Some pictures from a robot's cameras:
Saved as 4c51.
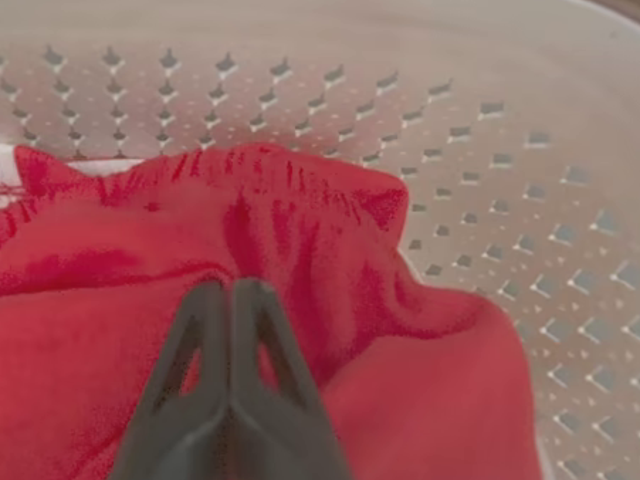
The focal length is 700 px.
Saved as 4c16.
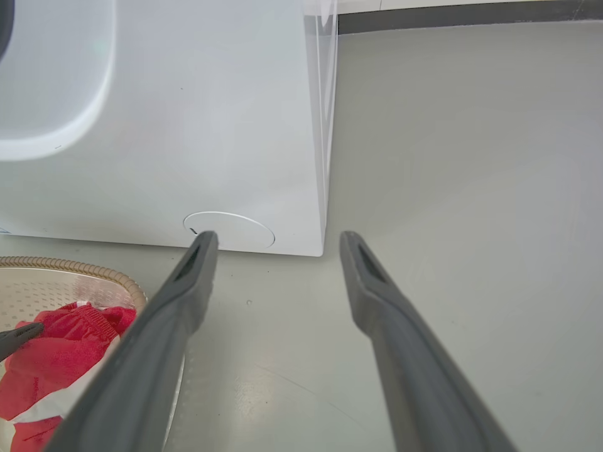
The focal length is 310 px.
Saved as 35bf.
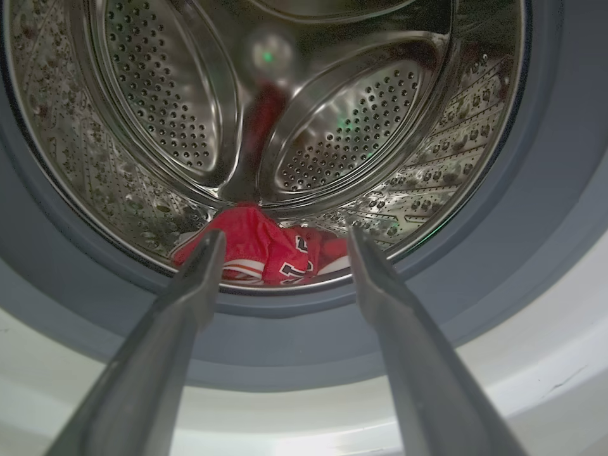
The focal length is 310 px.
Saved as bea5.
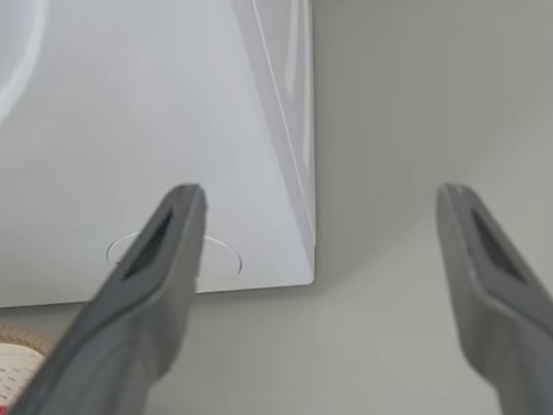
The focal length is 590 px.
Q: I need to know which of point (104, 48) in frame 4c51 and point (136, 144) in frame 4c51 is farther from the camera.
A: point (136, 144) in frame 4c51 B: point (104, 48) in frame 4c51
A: A
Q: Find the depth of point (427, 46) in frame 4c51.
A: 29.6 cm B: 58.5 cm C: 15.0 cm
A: C
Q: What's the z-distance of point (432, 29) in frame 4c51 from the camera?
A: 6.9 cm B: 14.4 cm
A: B
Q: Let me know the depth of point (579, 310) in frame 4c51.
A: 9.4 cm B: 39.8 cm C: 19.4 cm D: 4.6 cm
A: C
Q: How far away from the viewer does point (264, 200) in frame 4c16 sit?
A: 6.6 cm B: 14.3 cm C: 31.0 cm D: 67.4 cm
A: C
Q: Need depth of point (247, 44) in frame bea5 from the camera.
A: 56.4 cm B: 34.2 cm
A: B
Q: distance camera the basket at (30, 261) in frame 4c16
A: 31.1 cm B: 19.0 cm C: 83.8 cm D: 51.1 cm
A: A
